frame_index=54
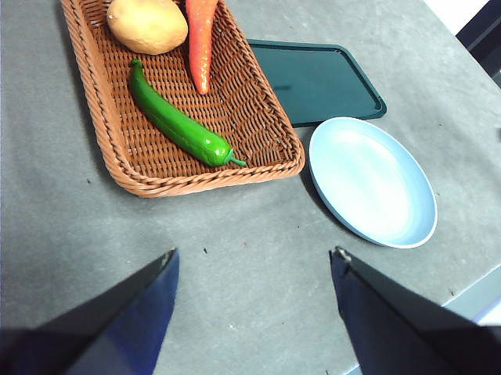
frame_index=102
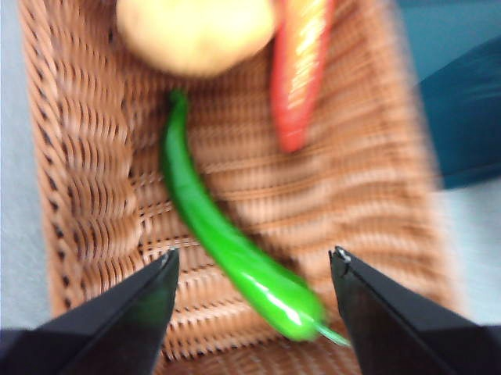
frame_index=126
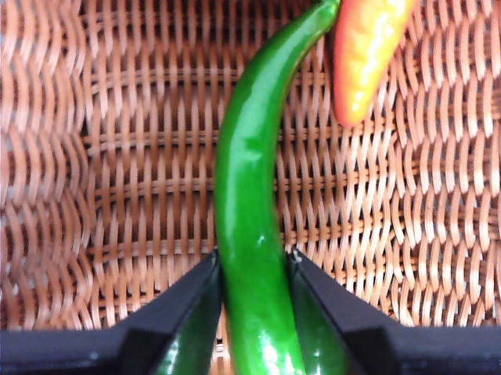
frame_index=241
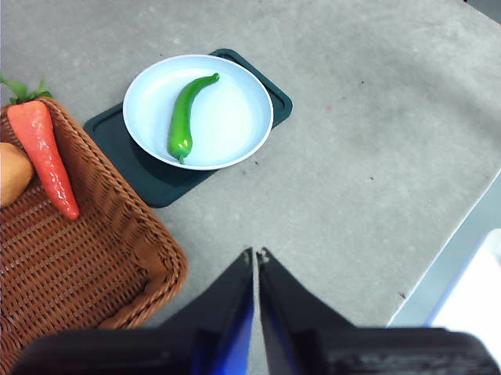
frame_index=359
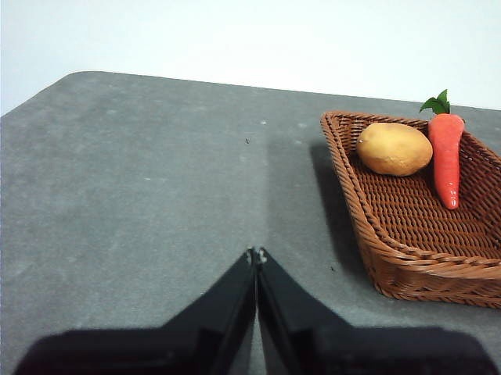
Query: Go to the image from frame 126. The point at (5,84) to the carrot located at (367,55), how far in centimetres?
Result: roughly 12.4 centimetres
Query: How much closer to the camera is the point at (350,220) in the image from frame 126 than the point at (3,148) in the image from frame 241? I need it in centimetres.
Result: 21.5 centimetres
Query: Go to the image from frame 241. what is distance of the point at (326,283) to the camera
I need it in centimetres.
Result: roughly 42.5 centimetres
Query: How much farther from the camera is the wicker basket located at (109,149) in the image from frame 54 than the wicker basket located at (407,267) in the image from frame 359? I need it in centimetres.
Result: 4.8 centimetres
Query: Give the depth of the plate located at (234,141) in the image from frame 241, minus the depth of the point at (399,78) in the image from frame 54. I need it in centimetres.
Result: -19.0 centimetres
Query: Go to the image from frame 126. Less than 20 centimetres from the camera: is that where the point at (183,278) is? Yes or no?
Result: yes
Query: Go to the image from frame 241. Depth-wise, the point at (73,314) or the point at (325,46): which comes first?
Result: the point at (73,314)
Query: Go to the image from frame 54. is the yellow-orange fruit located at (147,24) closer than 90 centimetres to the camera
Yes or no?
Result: yes
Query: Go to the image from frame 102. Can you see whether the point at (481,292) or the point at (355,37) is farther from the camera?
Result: the point at (481,292)
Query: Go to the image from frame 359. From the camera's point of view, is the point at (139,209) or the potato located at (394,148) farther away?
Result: the potato located at (394,148)
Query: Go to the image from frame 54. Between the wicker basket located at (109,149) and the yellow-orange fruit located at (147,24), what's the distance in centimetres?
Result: roughly 17.0 centimetres
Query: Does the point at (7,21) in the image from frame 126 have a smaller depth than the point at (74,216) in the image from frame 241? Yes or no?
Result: yes
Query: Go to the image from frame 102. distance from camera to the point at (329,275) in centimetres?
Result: roughly 23.2 centimetres
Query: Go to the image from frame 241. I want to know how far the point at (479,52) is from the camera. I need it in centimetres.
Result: roughly 67.7 centimetres
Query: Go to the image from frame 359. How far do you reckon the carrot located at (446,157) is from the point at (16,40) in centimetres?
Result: roughly 76.7 centimetres
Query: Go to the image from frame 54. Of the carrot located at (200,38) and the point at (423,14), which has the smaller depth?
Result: the carrot located at (200,38)
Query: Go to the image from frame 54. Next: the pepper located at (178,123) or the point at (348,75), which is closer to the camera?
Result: the pepper located at (178,123)
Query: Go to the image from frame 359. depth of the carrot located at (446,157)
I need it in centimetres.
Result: roughly 40.8 centimetres
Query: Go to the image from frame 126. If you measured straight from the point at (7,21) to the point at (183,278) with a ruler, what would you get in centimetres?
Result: roughly 9.5 centimetres
